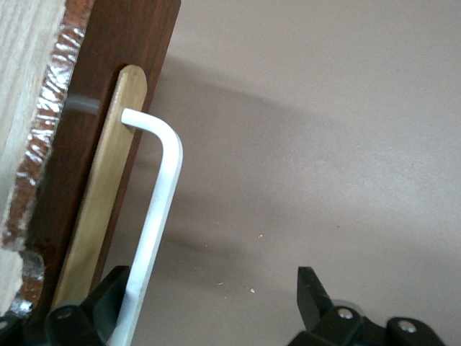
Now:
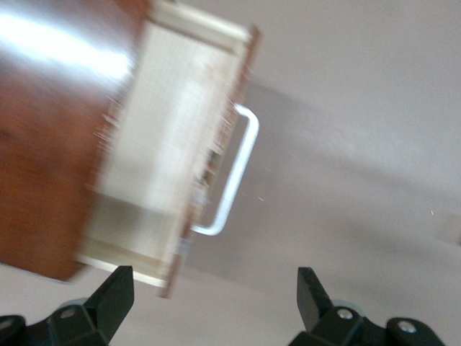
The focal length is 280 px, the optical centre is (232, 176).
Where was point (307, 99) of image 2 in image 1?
[320, 106]
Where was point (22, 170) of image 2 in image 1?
out of view
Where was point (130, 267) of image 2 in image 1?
on the gripper
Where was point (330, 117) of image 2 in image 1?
[365, 133]
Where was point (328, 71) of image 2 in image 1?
[351, 56]
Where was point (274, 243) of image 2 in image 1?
out of view
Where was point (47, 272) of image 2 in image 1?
out of view
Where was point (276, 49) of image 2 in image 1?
[257, 26]
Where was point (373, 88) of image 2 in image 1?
[437, 77]
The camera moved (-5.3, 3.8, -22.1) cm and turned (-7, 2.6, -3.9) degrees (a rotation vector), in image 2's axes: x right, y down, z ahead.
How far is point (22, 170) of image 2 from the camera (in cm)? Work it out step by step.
Match in image 1: out of view, so can't triangulate
Depth by eye ≈ 28.6 cm
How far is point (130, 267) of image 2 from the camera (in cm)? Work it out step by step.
Match in image 1: it moves with the camera, so can't triangulate
Depth by eye ≈ 14.6 cm
